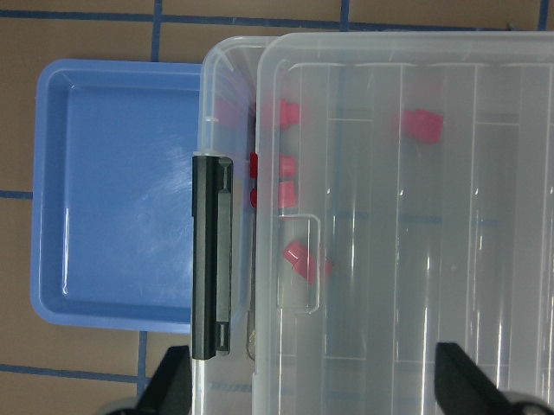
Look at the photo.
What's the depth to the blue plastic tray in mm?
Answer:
518mm
